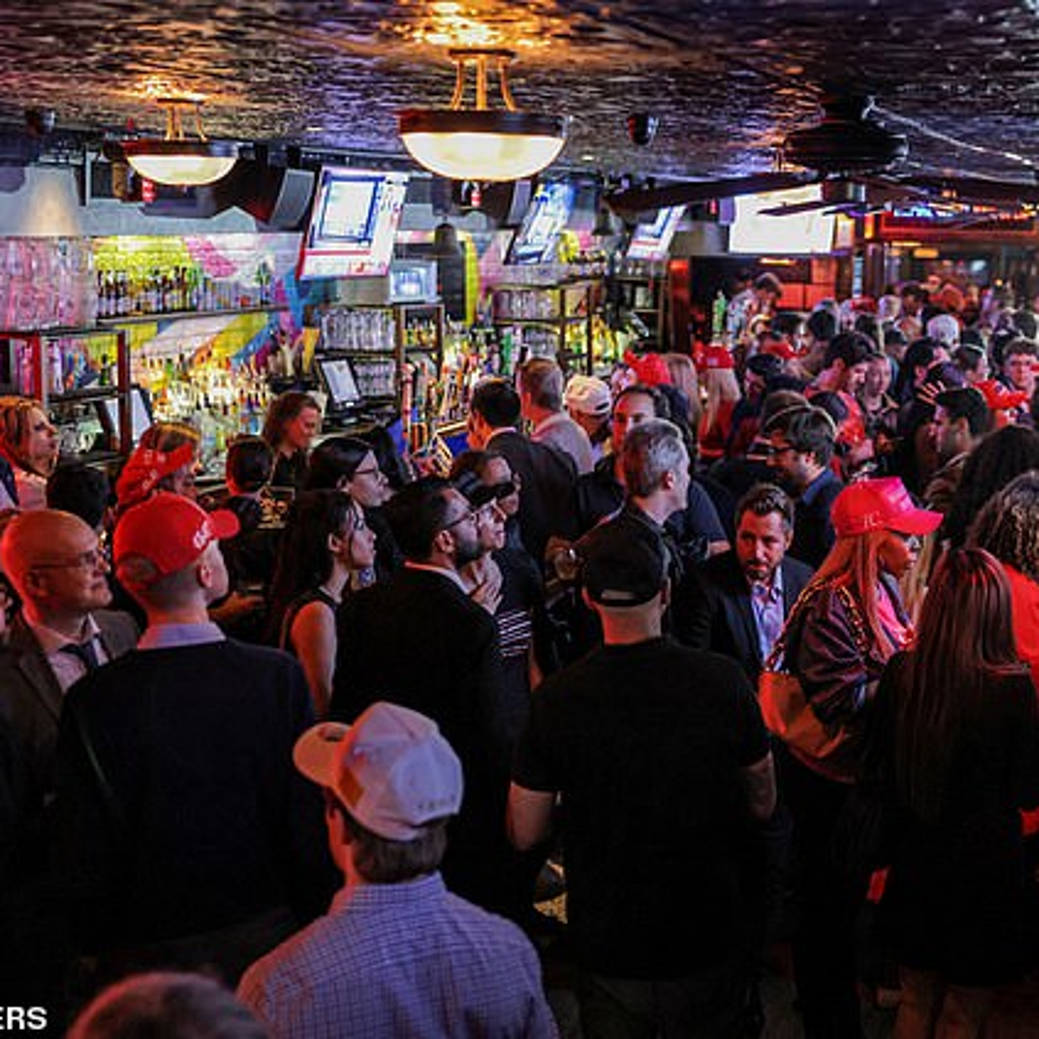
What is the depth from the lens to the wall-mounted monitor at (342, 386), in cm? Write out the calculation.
Opposite edges: (332, 358), (349, 408)
Actual size across the view: about 35.7 cm
Apparent size = sqrt((349 - 332)^2 + (408 - 358)^2) = 53 px
Focal length: about 1570 px
Depth = focal length * actual size / apparent size = 1570 * 35.7 / 53 = 1057.5 cm
